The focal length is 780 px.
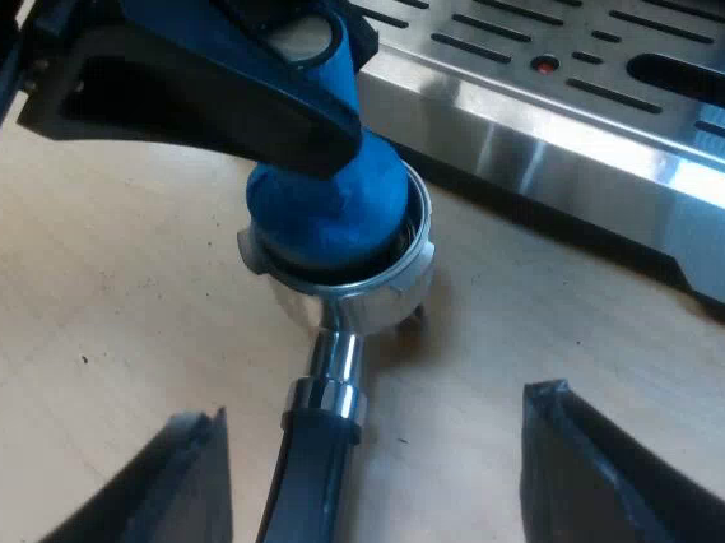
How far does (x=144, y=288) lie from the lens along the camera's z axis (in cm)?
32.7

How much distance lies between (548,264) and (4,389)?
0.219 meters

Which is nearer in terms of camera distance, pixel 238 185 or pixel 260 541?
pixel 260 541

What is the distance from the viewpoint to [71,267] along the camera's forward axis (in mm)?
339

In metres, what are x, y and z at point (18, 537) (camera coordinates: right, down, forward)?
(-0.116, 0.090, 0.264)

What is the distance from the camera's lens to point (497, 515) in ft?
0.826

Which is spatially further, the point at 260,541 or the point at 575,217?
the point at 575,217

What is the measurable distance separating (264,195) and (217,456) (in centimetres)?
13.0

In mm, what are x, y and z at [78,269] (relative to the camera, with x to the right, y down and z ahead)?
(-123, -1, 337)

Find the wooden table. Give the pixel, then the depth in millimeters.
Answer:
(69, 342), 313 millimeters

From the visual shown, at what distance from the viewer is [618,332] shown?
0.290 m

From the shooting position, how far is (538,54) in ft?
1.010

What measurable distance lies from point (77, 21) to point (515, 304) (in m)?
0.198

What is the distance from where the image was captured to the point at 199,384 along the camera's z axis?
0.966 ft

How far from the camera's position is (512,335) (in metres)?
0.294

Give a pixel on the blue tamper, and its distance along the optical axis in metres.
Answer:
(324, 208), 0.223 metres

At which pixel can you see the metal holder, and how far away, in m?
(381,293), 0.240 m

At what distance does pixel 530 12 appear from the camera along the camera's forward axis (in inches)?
12.84

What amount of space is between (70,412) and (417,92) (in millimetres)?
181

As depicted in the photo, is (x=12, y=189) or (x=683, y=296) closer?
(x=683, y=296)
